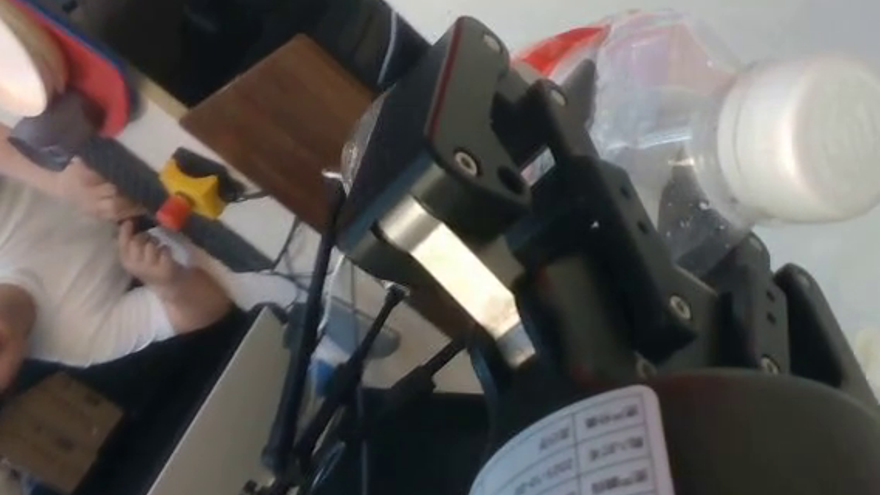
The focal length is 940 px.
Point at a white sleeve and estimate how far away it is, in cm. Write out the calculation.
Position in the image: (135, 324)
Endpoints: (114, 306), (133, 351)
Apparent size = √((133 − 114)² + (351 − 306)²) = 49 px
Actual size ≈ 10.7 cm
Depth = focal length × actual size / apparent size = 940 × 10.7 / 49 = 205.3 cm
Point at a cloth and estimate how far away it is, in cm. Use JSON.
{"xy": [56, 252], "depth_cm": 187.8}
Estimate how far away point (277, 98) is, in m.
1.055
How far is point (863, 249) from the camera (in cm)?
74.3
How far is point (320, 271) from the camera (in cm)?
115.5
